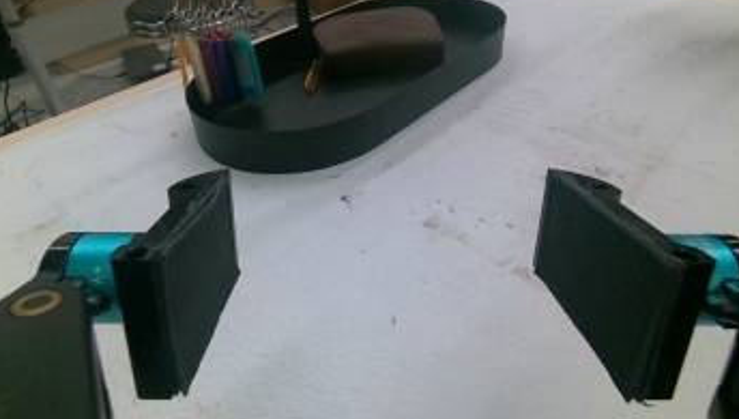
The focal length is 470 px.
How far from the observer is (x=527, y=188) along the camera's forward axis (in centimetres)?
26.3

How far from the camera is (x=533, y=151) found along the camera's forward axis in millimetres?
290

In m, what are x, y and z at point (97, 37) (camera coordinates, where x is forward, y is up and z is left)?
(1.610, 0.621, 0.982)

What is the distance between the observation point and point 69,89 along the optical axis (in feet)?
6.531

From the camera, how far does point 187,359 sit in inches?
3.07

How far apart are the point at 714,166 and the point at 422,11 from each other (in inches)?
10.36

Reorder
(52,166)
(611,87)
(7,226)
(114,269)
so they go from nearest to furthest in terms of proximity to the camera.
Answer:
(114,269), (7,226), (52,166), (611,87)

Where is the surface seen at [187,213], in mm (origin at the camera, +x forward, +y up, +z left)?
(82, -1, 33)

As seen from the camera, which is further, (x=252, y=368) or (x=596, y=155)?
(x=596, y=155)

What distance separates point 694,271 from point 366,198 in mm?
200

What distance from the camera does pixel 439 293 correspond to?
20.9 centimetres

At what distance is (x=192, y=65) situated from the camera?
0.320 meters

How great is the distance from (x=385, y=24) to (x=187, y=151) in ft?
0.670

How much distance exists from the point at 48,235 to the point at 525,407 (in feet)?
0.843

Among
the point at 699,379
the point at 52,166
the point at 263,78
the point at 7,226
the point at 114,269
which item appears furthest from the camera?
the point at 263,78

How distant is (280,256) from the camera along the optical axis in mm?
231

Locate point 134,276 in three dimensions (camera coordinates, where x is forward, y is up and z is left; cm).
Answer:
(6.9, -1.0, 3.5)

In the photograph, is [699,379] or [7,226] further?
[7,226]

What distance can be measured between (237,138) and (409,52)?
177 mm

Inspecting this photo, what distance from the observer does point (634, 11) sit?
47.5 centimetres

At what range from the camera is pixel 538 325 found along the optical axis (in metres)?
0.194

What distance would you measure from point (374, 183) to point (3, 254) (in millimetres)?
209
